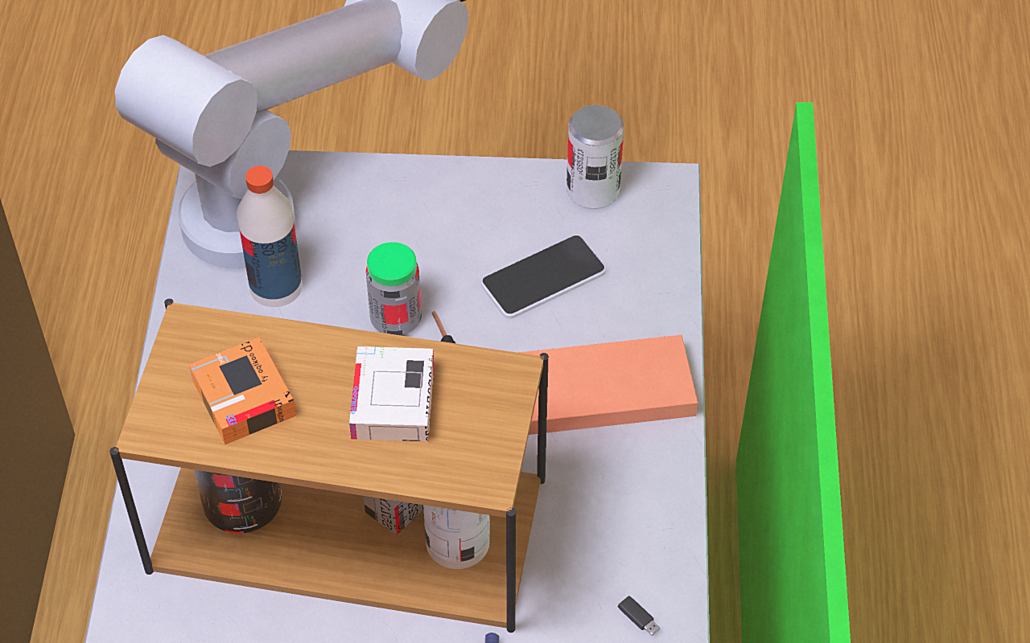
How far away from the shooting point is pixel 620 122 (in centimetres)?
230.4

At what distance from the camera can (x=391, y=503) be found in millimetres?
2036

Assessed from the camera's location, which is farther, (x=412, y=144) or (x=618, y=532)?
(x=412, y=144)

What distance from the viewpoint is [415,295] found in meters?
2.219

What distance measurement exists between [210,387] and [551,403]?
1.429ft

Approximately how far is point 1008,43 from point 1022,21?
6.8cm

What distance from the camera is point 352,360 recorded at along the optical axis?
6.411ft

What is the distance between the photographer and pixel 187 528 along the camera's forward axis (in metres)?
2.089

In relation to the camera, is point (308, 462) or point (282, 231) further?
point (282, 231)

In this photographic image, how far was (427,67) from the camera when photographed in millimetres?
2346

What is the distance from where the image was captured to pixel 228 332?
1.975 meters

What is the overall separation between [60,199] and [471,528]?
5.049 ft

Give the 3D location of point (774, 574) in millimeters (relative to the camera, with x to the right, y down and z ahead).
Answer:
(322, 314, 2405)

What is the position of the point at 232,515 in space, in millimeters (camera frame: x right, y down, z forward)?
(-299, 205, 2050)

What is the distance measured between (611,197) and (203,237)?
0.495 meters

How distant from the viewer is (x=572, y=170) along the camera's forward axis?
7.689ft

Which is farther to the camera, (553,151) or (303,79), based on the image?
(553,151)
